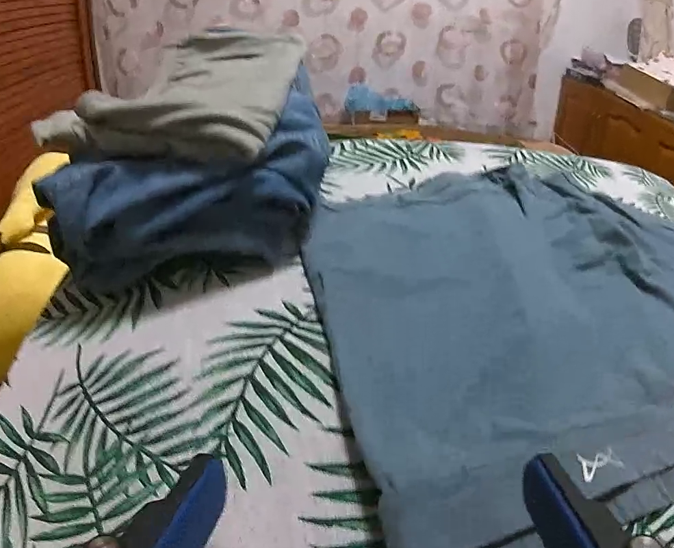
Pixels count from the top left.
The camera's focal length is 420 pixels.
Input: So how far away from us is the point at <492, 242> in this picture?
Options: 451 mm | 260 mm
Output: 260 mm
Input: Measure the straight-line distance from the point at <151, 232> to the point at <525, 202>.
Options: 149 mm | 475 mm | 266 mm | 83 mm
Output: 266 mm
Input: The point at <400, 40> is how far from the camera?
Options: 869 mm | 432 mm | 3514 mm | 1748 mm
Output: 1748 mm
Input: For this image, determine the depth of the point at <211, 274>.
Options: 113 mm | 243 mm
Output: 243 mm
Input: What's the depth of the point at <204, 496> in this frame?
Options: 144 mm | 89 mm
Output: 89 mm
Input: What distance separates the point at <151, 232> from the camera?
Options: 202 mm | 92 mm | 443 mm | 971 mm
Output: 202 mm
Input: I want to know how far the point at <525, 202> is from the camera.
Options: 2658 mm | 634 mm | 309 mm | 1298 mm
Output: 309 mm
